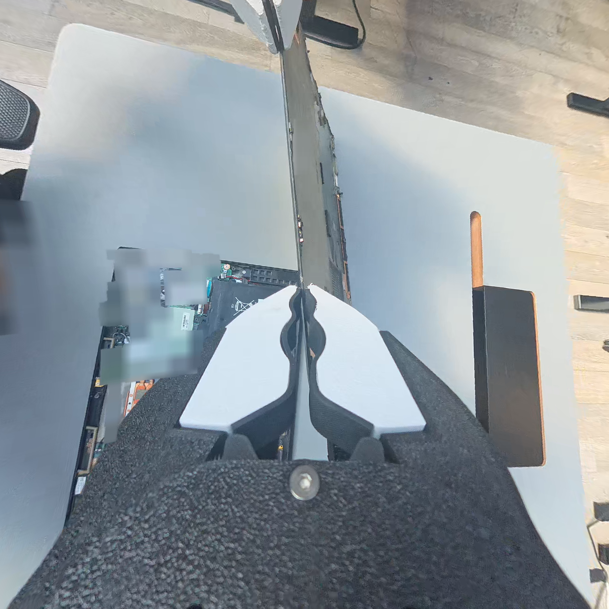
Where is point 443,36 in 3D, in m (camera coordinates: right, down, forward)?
(0.809, -1.552, 1.482)

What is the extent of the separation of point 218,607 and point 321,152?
0.930ft

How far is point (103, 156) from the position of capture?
0.996 feet

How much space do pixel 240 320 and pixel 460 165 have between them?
0.47m

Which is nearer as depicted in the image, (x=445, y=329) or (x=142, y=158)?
(x=142, y=158)

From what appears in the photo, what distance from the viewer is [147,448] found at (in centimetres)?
5.8

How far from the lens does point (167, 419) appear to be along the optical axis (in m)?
0.06

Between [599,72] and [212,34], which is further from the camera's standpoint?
[599,72]

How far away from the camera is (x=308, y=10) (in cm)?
121.9

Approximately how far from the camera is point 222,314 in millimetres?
296

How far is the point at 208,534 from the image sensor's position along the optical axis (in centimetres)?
4.3

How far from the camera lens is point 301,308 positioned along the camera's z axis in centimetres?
12.7

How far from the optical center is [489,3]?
159.3 cm

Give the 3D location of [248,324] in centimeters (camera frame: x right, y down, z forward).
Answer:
(-2.1, 0.8, 9.7)

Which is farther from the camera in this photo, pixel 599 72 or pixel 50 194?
pixel 599 72

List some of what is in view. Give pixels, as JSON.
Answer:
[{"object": "panel", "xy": [310, 171]}]

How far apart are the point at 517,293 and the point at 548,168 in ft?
0.79

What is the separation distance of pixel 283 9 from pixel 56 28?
167.4cm
